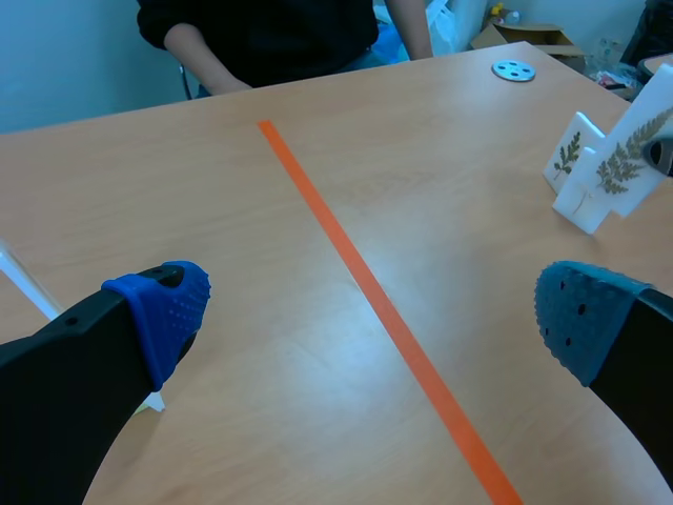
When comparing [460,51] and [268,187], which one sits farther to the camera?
[460,51]

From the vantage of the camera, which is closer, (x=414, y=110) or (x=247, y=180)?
(x=247, y=180)

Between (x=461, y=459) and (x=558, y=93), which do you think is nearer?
(x=461, y=459)

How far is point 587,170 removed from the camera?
17.11 inches

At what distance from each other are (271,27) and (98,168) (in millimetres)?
481

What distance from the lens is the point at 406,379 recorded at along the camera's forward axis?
34.9 centimetres

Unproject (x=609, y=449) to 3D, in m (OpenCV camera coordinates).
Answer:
(0.211, 0.148, 0.321)

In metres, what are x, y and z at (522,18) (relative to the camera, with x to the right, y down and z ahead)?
(0.964, -1.285, 2.168)

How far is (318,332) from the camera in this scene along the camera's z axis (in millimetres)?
372

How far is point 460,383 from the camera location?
349 millimetres

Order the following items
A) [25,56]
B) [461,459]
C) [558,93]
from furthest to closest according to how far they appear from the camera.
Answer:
1. [25,56]
2. [558,93]
3. [461,459]

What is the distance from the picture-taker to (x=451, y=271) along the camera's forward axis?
421 mm

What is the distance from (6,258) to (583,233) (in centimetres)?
52.7

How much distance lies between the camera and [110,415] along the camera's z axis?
8.0cm

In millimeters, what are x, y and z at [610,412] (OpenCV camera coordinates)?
(223, 126, 338)

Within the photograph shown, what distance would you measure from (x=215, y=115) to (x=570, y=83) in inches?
22.70

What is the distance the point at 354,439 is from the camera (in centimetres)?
31.7

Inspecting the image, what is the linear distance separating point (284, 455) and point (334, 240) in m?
0.22

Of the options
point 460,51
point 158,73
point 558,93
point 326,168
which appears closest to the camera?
point 326,168

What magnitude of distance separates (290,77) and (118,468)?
783 mm

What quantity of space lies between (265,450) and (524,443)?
20.0 centimetres

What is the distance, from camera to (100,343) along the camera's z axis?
7.6cm

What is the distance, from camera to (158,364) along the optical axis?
0.302 feet
